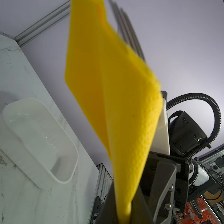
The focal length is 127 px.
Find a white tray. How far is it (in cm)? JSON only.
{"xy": [33, 143], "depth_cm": 38.5}
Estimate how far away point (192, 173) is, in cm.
30.0
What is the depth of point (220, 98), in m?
0.704
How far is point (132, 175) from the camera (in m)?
0.067
